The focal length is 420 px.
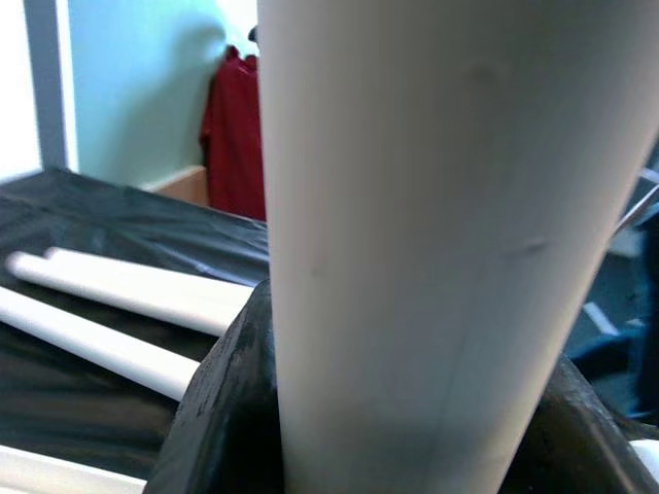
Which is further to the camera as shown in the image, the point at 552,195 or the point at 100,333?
the point at 100,333

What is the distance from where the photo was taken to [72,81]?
0.87m

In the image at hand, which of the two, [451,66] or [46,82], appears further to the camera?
[46,82]

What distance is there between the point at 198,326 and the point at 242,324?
1.295ft

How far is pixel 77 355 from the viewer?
380 mm

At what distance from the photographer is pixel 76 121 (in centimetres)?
91.9

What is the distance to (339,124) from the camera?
0.144 ft

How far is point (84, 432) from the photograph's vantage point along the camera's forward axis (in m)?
0.31

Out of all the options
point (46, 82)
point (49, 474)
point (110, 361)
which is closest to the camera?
point (49, 474)

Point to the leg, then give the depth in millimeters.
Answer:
(411,207), 45 millimeters

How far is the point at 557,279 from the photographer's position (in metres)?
0.05

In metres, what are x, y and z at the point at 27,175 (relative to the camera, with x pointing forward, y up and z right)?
(0.759, 0.131, -0.569)

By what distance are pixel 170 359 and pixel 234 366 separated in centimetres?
34.4

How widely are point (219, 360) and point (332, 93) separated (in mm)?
45

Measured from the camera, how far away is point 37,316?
1.269 feet

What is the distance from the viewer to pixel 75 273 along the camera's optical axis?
1.477ft

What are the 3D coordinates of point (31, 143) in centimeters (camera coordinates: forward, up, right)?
(76.7, 19.3, -56.7)

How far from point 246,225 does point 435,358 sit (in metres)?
0.66
